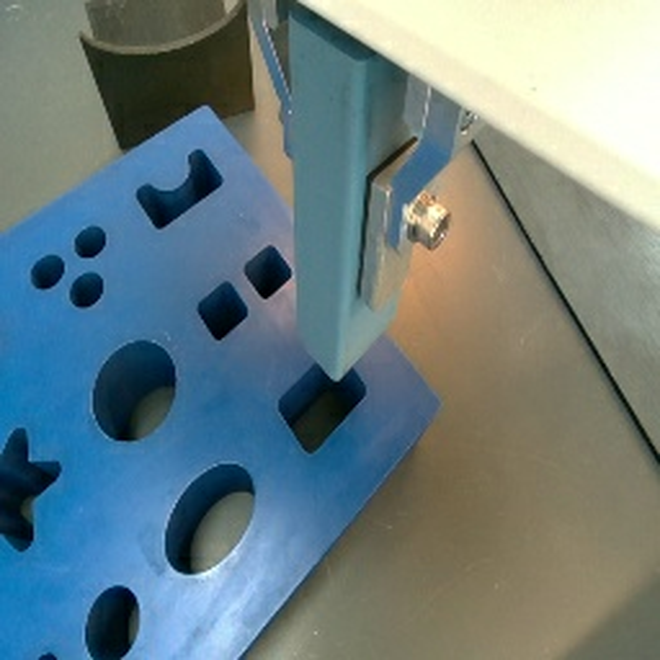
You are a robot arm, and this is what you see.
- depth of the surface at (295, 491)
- 19.8 centimetres.
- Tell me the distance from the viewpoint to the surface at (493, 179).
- 35.1 centimetres.
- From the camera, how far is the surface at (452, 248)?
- 32.1 centimetres.
